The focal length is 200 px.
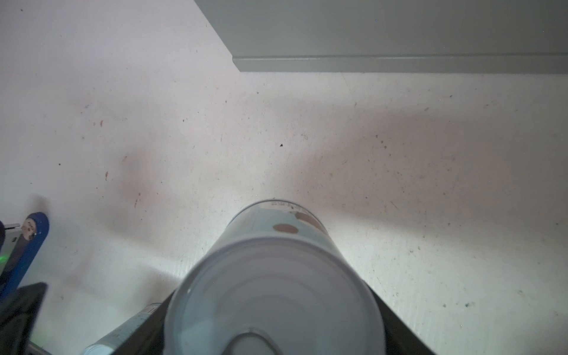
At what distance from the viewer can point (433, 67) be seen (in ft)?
0.527

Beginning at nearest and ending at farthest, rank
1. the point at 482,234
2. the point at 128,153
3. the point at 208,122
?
the point at 482,234 < the point at 208,122 < the point at 128,153

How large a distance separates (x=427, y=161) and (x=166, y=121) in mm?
266

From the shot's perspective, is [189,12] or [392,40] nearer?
[392,40]

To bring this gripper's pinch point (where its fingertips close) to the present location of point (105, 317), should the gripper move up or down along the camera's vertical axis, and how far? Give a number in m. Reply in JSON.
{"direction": "down", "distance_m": 0.112}

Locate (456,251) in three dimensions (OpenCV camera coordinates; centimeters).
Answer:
(14.8, 5.6, 15.9)

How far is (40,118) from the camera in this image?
0.286 metres

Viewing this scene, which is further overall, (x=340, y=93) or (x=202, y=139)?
(x=202, y=139)

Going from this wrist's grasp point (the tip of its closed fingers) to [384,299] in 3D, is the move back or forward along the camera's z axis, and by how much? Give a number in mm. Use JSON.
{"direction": "forward", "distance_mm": 76}

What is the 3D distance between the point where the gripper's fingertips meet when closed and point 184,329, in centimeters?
3.8

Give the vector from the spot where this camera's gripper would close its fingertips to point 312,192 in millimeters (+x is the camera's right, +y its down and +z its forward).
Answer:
(39, -36, 94)

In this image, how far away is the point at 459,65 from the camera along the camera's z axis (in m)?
0.154

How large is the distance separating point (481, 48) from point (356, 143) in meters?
0.098

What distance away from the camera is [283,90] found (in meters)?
0.198

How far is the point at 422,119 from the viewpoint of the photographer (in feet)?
0.550

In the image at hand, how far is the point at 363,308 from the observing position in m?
0.064

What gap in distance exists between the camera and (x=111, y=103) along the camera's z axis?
253mm

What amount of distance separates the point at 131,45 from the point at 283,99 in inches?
8.25

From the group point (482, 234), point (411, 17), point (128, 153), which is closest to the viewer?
point (411, 17)

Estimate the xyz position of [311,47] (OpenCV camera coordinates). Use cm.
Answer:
(3.1, -9.8, 16.1)

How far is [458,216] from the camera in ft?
0.522

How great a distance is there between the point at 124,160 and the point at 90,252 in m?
0.121

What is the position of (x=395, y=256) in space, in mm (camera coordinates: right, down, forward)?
(105, 64, 169)

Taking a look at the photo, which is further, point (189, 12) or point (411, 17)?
point (189, 12)

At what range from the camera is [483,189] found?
15.6cm

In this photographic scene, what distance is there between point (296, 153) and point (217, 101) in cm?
10.2

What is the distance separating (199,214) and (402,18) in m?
0.227
